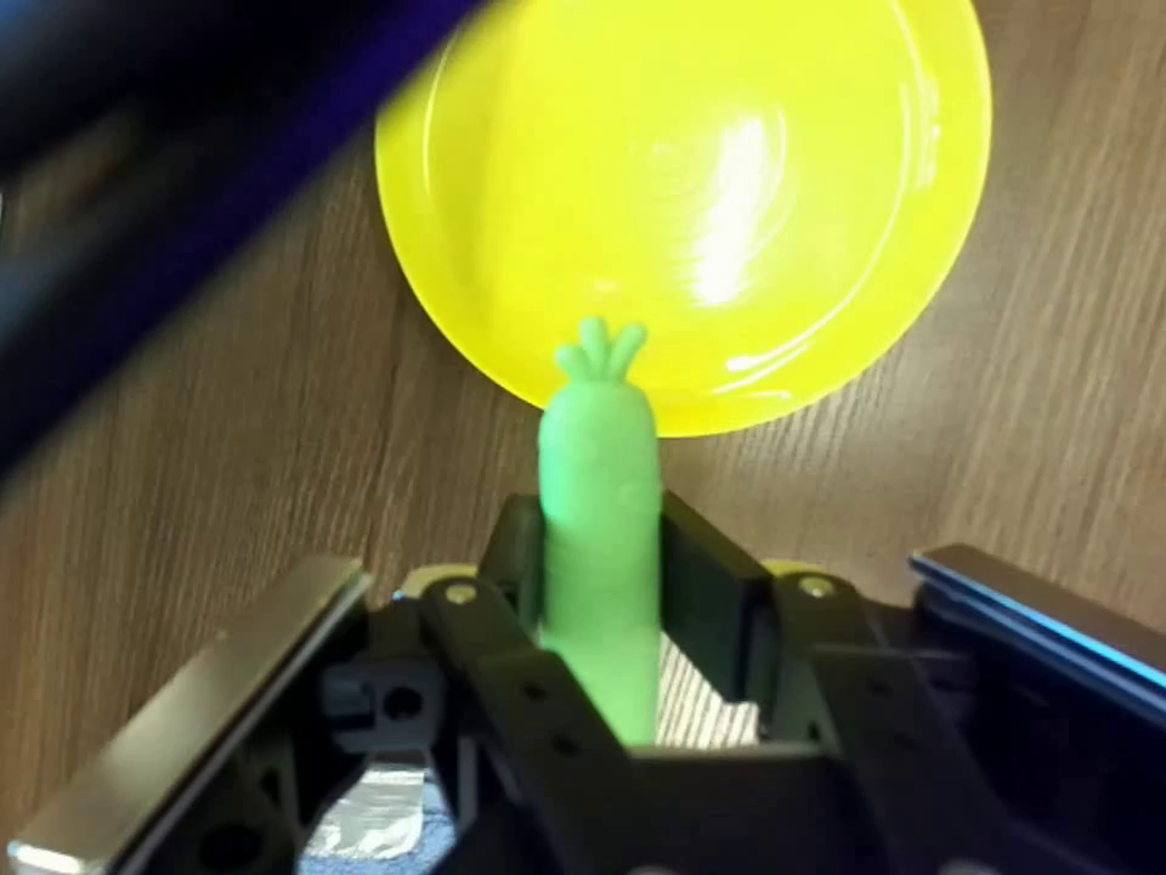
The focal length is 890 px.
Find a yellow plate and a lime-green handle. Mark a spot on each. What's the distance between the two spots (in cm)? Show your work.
Yellow plate: at (714, 231), depth ≈ 29.2 cm
Lime-green handle: at (601, 485), depth ≈ 14.7 cm
Difference across the image ≈ 9.8 cm
Depth difference = 29.2 - 14.7 = 14.5 cm
Straight-line distance = √(difference across the image² + depth difference²) = √(9.8² + 14.5²) = 17.5 cm
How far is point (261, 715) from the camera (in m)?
0.097
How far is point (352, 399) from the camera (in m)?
0.313
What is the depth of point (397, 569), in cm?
31.8
